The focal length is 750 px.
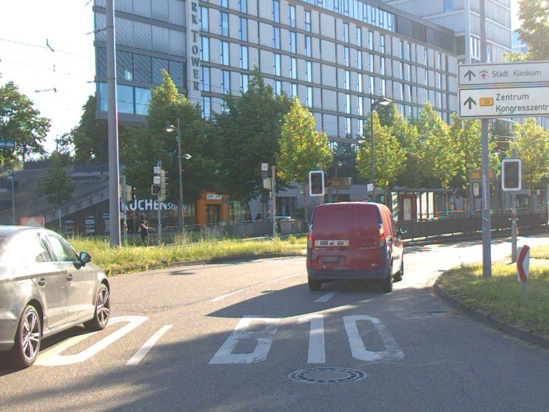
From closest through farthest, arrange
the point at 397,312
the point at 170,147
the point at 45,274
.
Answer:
the point at 45,274, the point at 397,312, the point at 170,147

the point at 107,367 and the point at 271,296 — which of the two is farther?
the point at 271,296

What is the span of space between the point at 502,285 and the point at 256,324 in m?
5.38

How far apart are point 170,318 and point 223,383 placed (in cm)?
468

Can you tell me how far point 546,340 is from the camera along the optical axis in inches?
342

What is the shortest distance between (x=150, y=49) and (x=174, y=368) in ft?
220

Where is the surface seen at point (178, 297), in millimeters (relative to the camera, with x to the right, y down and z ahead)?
(-1835, 1677, 14596)

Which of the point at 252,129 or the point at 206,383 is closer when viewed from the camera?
the point at 206,383

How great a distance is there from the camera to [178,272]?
66.7 feet

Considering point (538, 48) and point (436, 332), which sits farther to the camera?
point (538, 48)

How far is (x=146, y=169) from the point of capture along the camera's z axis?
178 ft

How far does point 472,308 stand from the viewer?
1148cm

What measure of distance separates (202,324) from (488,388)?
5.25 metres

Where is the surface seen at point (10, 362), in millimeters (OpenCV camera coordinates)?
(-2495, 1418, 7334)

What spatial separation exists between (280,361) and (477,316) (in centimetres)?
430

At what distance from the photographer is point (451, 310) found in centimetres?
1219

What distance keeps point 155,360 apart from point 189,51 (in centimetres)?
6963

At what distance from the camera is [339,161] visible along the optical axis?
52.1 meters

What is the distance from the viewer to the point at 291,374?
294 inches

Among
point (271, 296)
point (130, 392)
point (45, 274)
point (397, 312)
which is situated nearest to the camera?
point (130, 392)

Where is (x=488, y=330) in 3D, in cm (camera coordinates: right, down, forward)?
(288, 160, 992)

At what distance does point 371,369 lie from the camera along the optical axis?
24.9ft

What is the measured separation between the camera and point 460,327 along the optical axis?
1026 centimetres
